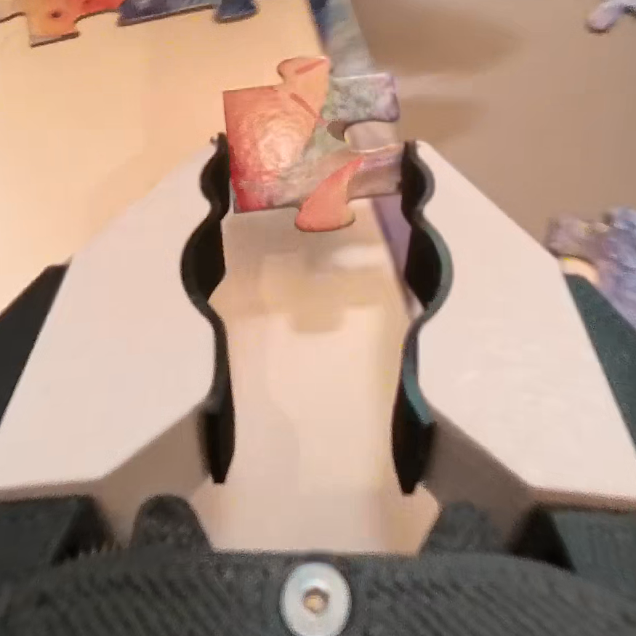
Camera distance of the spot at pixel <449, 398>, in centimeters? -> 7.6 cm
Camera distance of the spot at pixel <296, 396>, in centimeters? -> 17.5 cm
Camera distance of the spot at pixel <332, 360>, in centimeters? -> 17.6 cm
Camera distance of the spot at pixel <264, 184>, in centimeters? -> 14.7 cm
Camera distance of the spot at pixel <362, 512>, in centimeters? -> 17.2 cm
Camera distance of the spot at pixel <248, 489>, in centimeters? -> 17.2 cm
